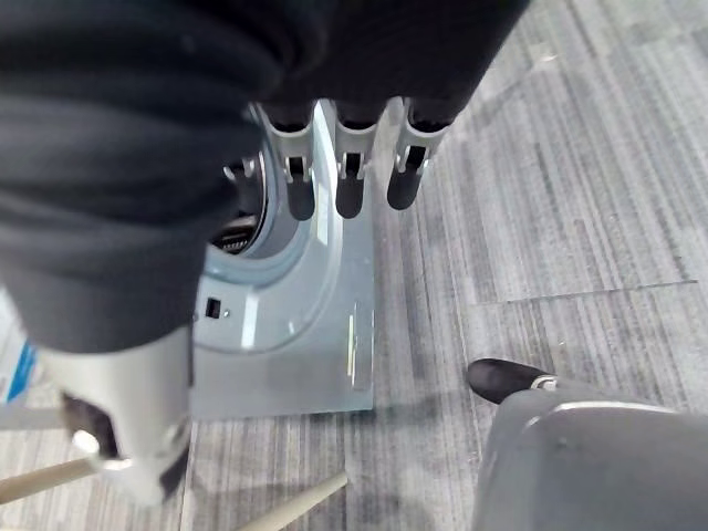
The scene depth at the surface at column 241, row 485 is 63.3 centimetres.
The distance from the camera to the surface at column 564, row 259 is 56.2 centimetres.
The surface at column 587, row 221 sits 56.7 centimetres from the camera.
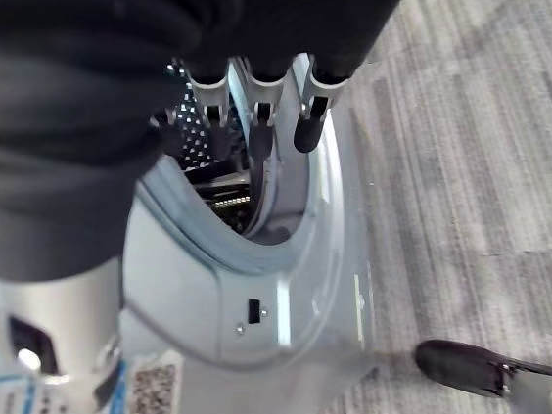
The scene depth at the surface at column 262, row 207 is 36.0 centimetres.
The distance from the camera to the surface at column 197, row 66 is 11.2 centimetres.
The surface at column 166, row 128 sits 12.3 centimetres from the camera.
